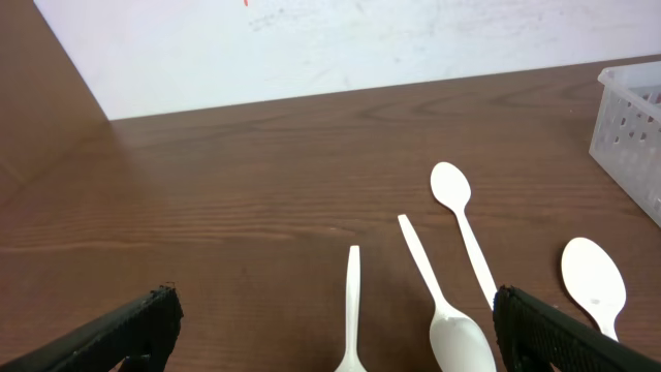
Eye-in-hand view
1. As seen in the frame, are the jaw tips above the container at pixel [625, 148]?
nope
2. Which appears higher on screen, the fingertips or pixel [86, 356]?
the fingertips
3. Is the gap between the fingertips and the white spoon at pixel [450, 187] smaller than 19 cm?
nope
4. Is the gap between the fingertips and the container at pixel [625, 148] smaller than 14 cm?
nope
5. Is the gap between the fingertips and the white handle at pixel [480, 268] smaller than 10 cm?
nope
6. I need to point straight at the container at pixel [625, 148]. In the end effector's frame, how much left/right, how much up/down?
right by 26.7 cm, down by 3.0 cm
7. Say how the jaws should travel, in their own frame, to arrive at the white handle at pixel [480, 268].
right by 12.2 cm, down by 10.9 cm, forward by 14.7 cm
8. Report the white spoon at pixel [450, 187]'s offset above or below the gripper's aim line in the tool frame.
down by 8.2 cm
